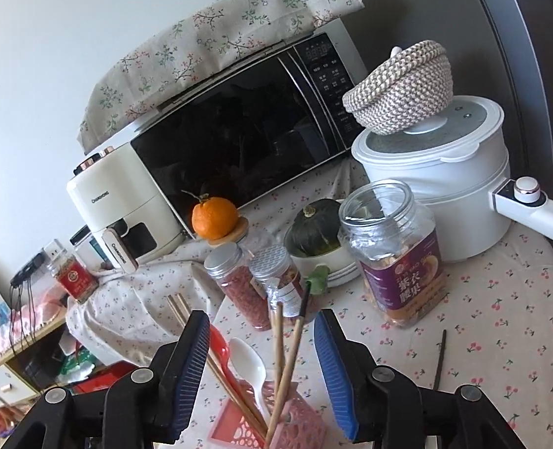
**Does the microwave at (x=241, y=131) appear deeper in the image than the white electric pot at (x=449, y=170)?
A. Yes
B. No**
A

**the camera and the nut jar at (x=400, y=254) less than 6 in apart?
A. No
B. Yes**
A

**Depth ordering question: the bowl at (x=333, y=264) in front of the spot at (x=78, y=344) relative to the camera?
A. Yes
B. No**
A

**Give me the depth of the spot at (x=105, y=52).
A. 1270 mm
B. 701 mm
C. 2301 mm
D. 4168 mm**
B

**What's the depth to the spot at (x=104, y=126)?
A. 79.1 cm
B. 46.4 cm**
B

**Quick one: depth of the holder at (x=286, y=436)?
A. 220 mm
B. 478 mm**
A

